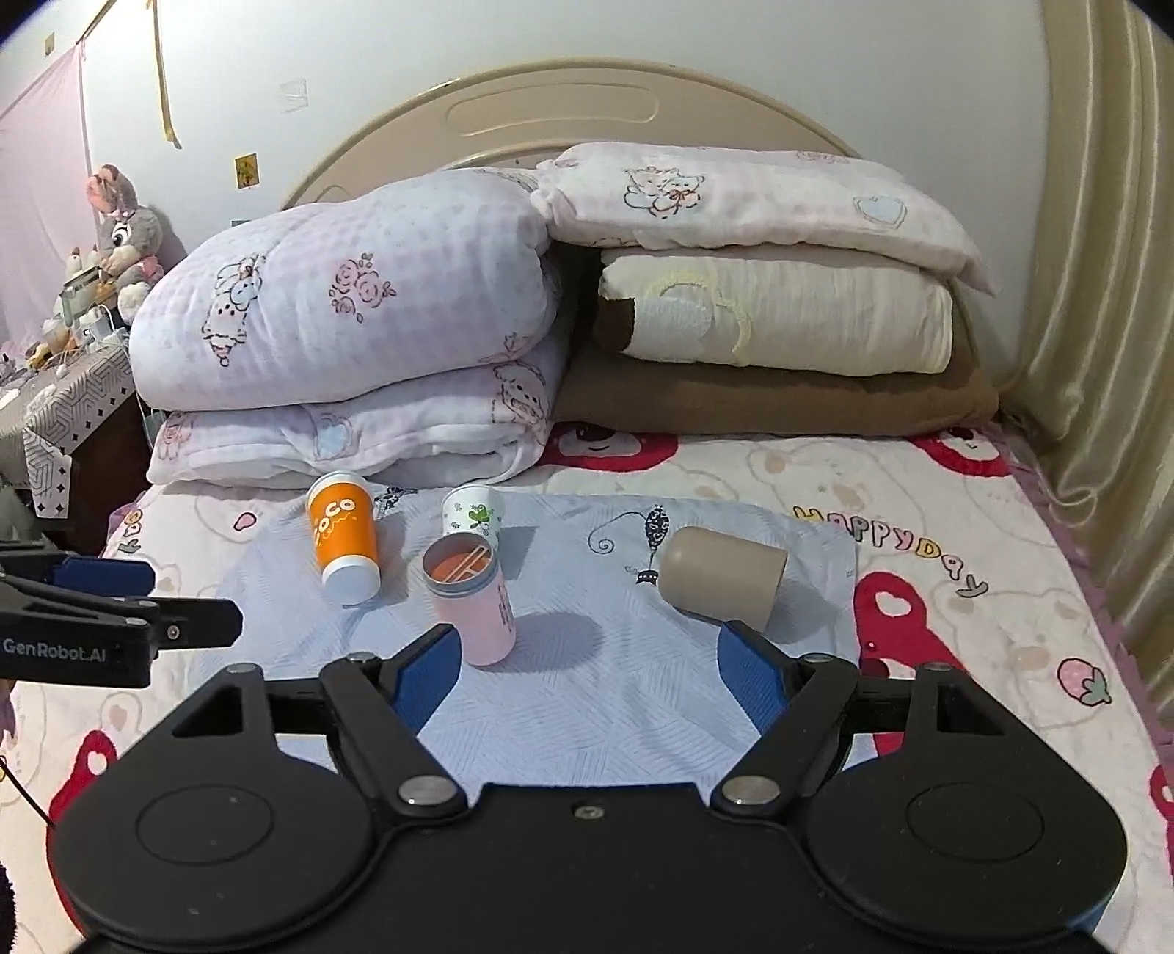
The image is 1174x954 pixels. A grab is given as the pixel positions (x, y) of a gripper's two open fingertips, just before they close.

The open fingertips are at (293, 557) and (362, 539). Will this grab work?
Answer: No

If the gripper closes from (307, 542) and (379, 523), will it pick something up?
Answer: Yes

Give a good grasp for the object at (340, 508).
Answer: [[307, 547], [380, 523]]

